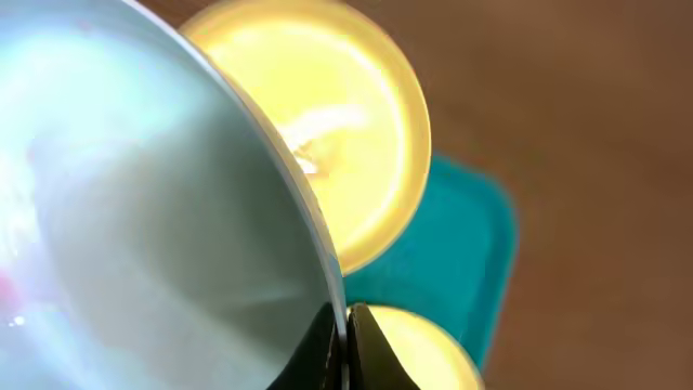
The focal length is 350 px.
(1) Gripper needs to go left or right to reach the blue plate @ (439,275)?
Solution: right
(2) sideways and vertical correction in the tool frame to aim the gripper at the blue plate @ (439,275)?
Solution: Right by 7.4 cm, down by 10.2 cm.
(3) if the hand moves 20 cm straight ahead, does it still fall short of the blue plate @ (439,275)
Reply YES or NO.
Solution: NO.
